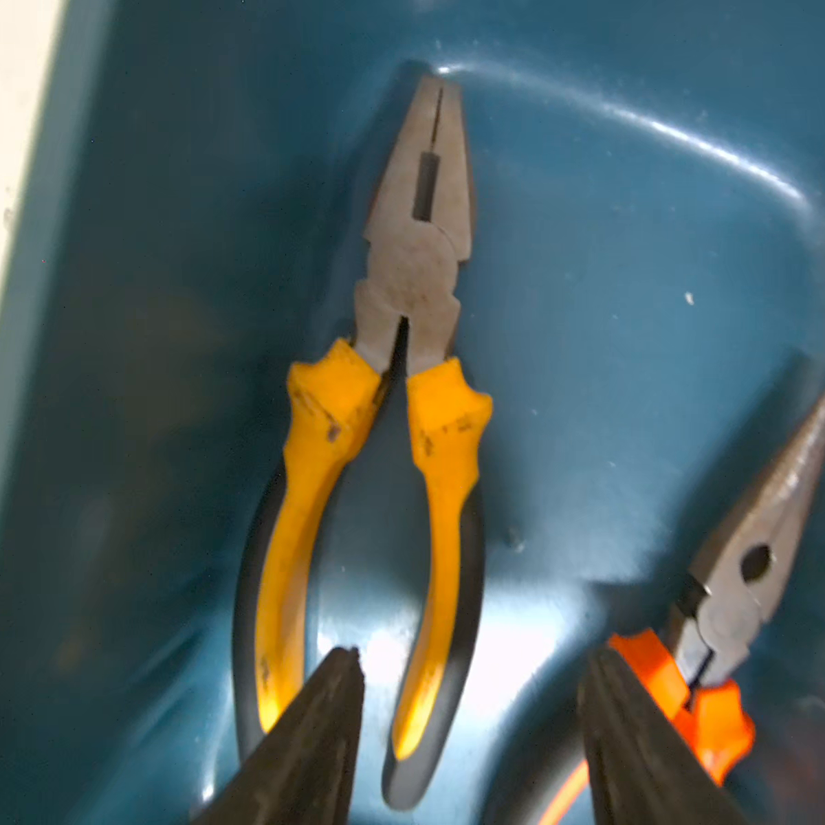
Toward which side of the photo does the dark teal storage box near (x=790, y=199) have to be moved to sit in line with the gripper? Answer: left
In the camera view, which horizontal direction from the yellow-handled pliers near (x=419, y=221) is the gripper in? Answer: right
